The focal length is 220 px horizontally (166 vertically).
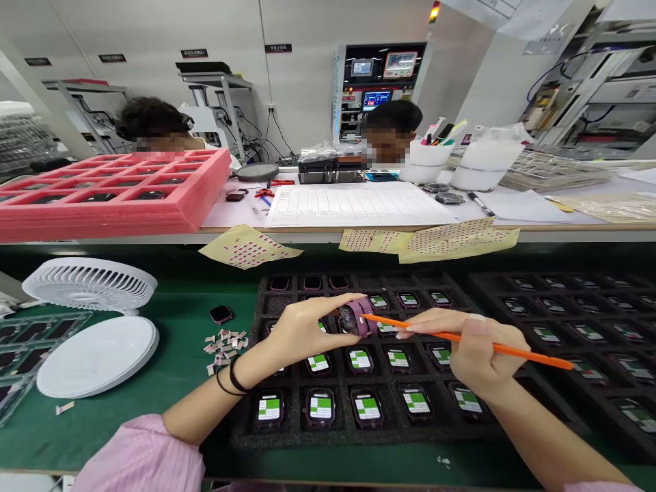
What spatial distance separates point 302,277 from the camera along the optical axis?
0.52m

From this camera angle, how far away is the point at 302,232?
350mm

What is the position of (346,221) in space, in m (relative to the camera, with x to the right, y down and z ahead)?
(0.027, -0.051, 0.352)

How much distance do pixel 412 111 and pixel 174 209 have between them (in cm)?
92.2

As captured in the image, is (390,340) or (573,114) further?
(573,114)

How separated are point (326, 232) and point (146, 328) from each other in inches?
16.39

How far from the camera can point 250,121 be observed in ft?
8.54

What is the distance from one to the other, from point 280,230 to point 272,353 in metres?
0.22

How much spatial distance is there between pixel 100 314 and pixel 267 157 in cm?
294.8

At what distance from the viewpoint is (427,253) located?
41.9 centimetres

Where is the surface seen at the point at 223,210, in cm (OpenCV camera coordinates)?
(-20.0, -9.0, 39.5)

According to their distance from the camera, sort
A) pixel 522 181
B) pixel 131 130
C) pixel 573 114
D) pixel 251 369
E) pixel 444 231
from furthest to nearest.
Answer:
pixel 573 114 > pixel 131 130 > pixel 522 181 > pixel 444 231 > pixel 251 369

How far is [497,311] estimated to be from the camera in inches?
18.41

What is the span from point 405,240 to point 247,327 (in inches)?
14.74

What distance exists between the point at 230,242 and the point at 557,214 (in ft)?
1.82

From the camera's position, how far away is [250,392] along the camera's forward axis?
11.76 inches

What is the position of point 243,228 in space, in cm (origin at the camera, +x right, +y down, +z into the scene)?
(-13.7, -3.9, 34.1)

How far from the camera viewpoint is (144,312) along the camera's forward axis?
1.421 ft

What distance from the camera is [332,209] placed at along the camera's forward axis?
0.39 metres

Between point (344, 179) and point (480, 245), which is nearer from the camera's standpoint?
point (480, 245)

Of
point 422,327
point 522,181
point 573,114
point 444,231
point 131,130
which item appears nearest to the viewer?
point 422,327

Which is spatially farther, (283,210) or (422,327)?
(283,210)

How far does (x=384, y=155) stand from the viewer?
802 mm
